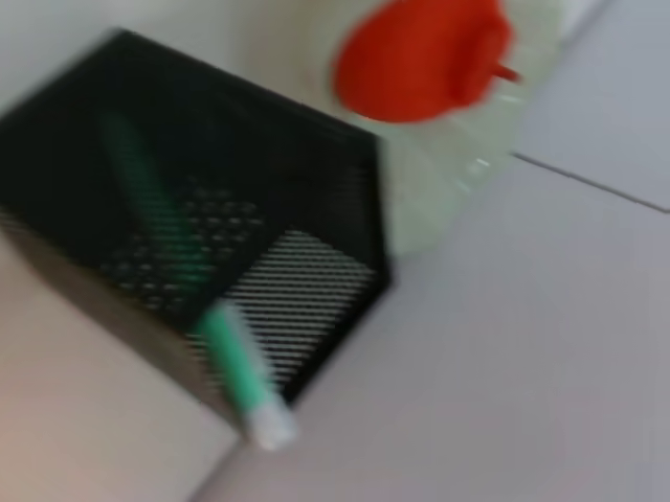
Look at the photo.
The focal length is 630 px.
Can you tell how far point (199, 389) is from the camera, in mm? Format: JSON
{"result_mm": 176}
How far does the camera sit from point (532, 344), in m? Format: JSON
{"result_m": 0.425}
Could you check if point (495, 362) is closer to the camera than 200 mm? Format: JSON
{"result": false}
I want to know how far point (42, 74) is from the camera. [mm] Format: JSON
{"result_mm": 199}
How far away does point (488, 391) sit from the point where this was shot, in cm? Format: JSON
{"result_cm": 41.3}
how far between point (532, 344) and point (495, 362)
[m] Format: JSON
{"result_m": 0.028}
